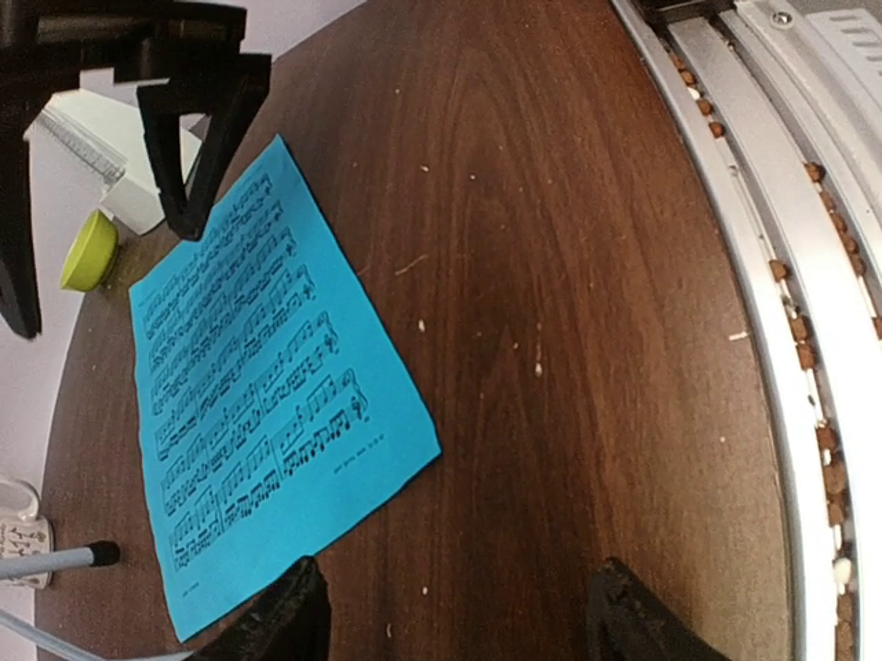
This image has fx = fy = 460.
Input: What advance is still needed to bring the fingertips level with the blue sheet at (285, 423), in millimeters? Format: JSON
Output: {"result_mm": 112}
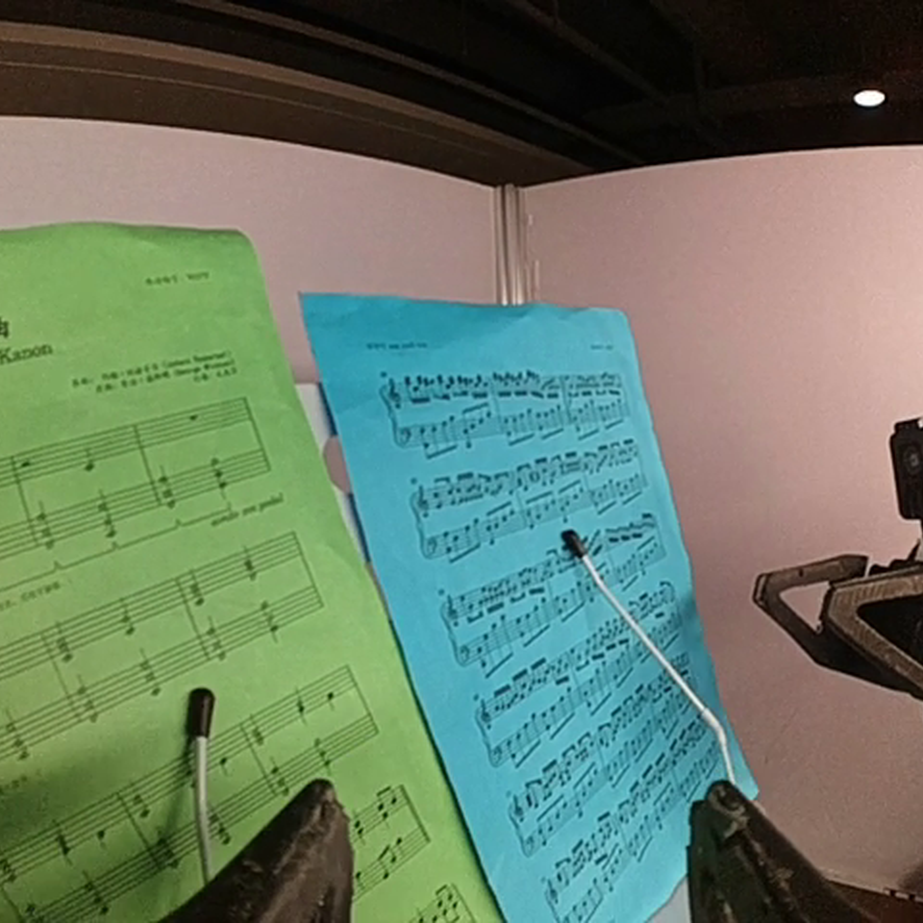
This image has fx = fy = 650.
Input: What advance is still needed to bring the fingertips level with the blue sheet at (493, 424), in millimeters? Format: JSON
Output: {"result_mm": 185}
